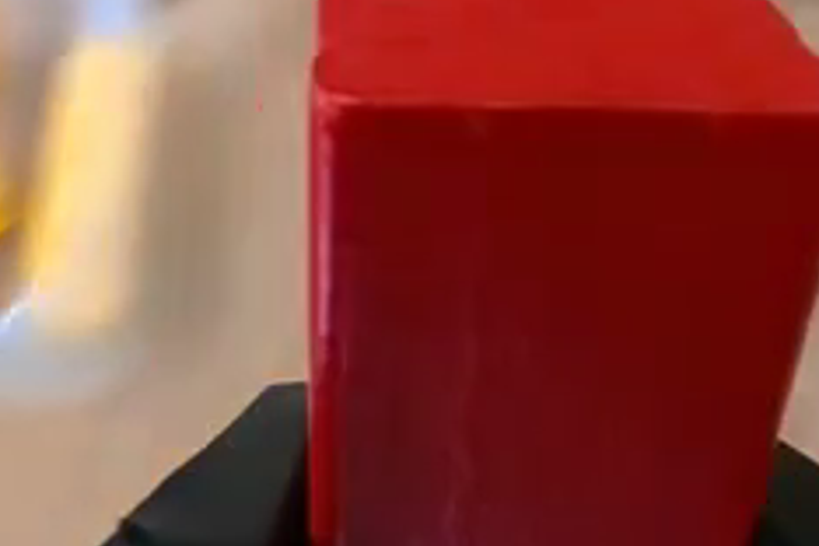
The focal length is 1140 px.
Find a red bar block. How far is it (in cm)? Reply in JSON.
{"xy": [589, 120], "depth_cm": 6.0}
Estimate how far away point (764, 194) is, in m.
0.063
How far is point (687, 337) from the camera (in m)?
0.067
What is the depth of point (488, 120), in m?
0.060
